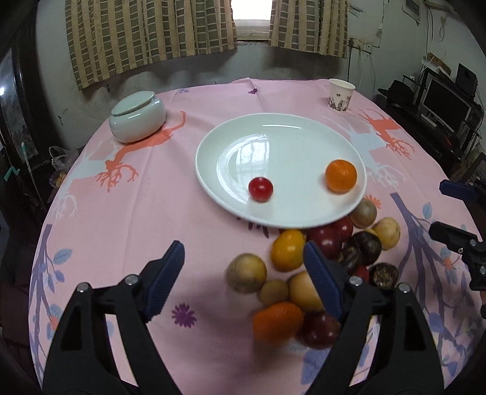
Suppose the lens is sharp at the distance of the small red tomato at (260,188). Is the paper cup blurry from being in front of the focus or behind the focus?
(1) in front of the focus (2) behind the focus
(2)

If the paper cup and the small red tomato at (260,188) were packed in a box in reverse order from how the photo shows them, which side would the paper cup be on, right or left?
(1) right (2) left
(2)

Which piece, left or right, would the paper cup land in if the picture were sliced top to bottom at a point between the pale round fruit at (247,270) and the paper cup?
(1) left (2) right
(2)

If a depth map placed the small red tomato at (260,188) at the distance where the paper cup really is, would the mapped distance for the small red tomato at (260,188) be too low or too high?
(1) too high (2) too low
(1)

